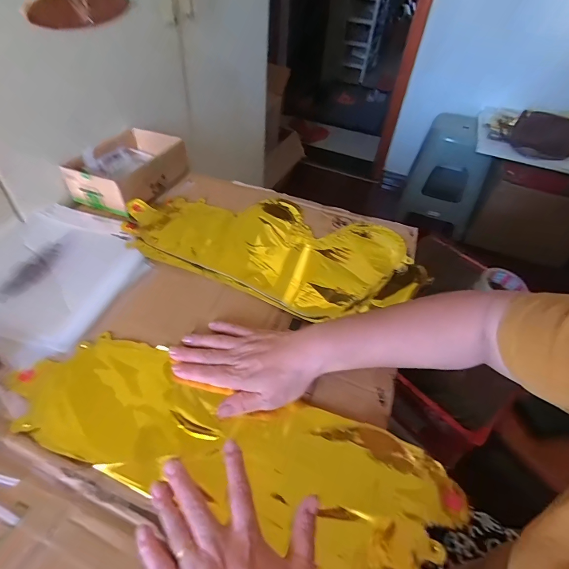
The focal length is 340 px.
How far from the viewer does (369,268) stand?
533mm

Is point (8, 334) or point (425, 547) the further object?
point (8, 334)

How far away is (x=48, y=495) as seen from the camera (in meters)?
0.317

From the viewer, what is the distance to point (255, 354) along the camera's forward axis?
0.387 metres

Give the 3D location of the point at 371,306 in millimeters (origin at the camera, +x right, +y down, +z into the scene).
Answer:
(120, 27, 481)

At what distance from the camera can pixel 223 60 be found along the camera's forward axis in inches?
44.73

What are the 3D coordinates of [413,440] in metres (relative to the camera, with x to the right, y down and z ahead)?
(0.276, 0.327, 0.774)

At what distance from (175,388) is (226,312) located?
0.121 meters

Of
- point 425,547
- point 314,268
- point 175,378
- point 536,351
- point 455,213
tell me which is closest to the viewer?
point 536,351

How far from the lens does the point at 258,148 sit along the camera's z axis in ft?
4.498

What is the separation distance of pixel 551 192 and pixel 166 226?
1.888 m

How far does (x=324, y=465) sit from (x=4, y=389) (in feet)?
1.131

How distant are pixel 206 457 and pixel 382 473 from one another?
0.168 metres

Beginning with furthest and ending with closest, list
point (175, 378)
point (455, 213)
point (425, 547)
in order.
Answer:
point (455, 213)
point (175, 378)
point (425, 547)

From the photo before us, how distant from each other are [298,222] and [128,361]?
0.344 meters

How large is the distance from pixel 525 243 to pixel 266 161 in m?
1.552

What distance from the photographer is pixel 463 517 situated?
0.334 metres

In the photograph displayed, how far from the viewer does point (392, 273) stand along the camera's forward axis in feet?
1.725

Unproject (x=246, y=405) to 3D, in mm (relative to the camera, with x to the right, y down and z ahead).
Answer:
(-39, 123, 368)

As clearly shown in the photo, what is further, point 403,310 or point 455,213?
point 455,213

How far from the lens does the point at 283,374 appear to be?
1.189 feet

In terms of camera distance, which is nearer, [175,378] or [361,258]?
[175,378]

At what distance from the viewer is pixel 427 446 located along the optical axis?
2.521ft
